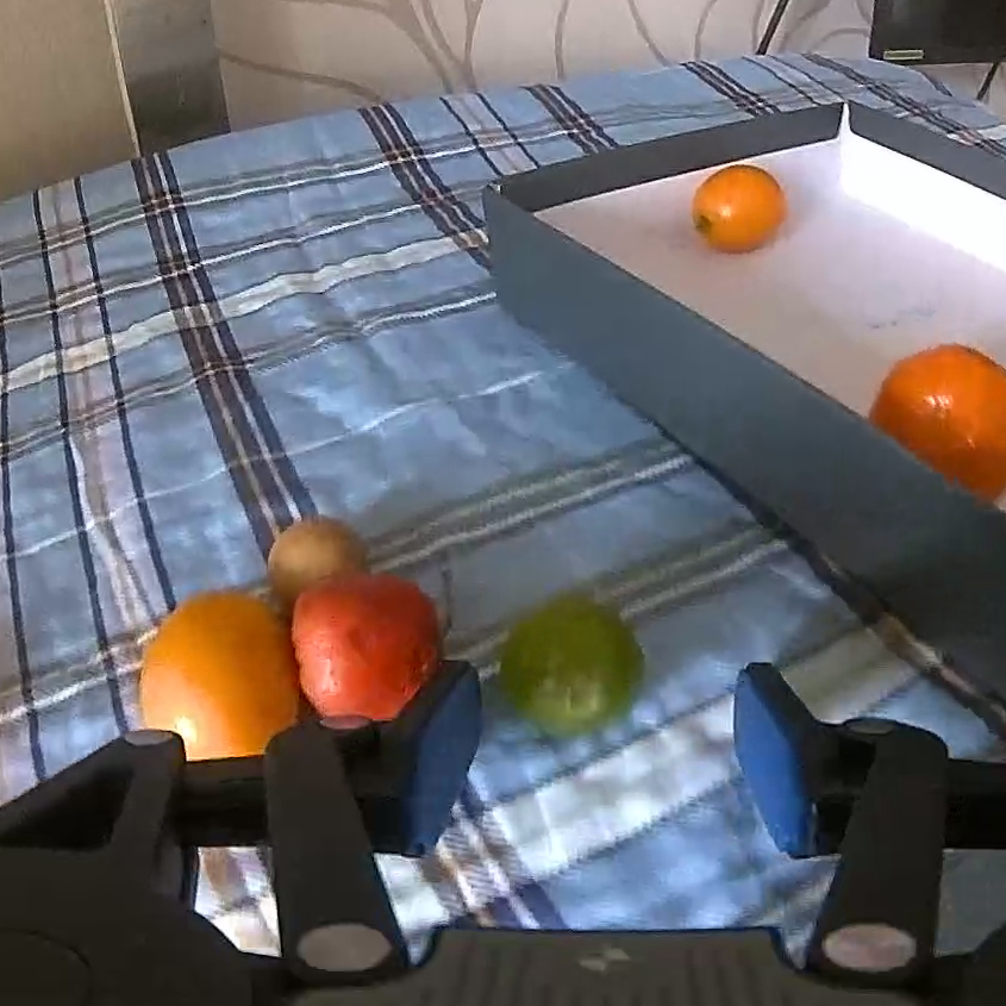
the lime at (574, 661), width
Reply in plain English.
The lime at (574, 661) measures 2.5 centimeters across.
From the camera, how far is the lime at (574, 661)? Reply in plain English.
Along the camera's viewing axis, the lime at (574, 661) is 15.7 centimeters out.
